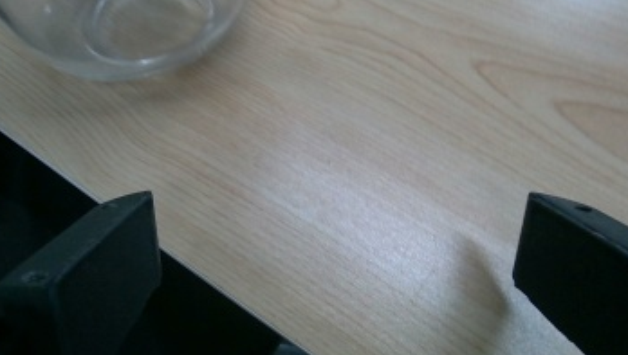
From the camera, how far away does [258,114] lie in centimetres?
12.8

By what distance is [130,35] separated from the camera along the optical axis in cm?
13.8

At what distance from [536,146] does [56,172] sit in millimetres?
151

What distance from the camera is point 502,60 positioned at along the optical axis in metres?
0.140

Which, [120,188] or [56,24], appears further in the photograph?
[56,24]

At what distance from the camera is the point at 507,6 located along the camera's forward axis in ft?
0.495

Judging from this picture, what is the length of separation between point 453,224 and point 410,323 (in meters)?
0.031

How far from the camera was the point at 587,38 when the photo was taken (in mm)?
146

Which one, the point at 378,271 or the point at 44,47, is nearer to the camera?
the point at 378,271

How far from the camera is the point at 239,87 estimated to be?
0.132m

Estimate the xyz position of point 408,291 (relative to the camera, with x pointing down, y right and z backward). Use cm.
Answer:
(3.1, 2.5, -10.6)

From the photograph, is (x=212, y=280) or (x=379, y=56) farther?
(x=379, y=56)

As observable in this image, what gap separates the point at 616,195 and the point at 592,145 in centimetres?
1.7

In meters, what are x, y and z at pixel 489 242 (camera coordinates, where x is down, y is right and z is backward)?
(0.019, 0.050, -0.113)

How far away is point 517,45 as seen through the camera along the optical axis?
14.3cm

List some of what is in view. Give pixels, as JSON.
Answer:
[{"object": "glass", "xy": [112, 13]}]

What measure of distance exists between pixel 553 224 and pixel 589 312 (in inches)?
0.67

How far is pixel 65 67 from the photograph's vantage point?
0.127m
